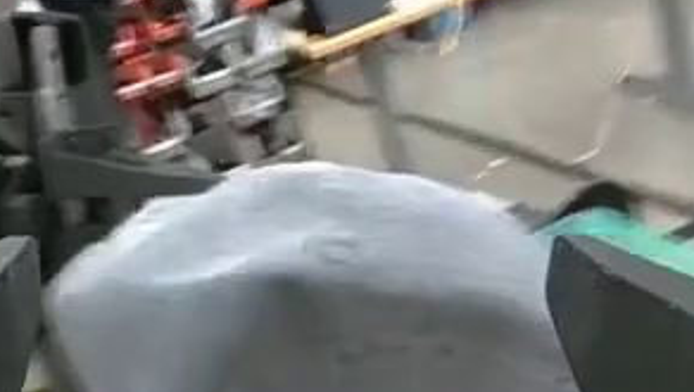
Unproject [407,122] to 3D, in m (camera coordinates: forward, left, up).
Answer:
(3.700, -0.270, 0.350)

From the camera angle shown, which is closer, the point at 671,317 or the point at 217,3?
the point at 671,317

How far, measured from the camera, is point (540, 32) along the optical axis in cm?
437.5

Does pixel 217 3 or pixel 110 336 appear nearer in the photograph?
pixel 110 336

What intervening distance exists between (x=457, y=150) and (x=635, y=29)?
4.455ft

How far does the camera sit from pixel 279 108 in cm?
230.4

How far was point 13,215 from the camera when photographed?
0.31 metres

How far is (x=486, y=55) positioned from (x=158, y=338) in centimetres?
422.9

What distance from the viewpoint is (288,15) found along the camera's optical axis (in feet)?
8.19

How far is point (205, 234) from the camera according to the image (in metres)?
0.19

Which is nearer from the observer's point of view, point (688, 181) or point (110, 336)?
point (110, 336)

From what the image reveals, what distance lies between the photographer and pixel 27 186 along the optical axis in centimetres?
31.9

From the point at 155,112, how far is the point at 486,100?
187.0cm

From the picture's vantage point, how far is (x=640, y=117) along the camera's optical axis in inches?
120.12

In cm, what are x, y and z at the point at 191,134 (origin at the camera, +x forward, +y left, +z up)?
(229.0, 47.4, 18.6)

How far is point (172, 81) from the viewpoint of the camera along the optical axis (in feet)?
7.12

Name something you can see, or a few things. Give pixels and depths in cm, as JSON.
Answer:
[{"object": "pale grey crown", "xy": [343, 345], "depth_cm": 17.5}]

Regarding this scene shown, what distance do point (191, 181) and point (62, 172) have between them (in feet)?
0.18
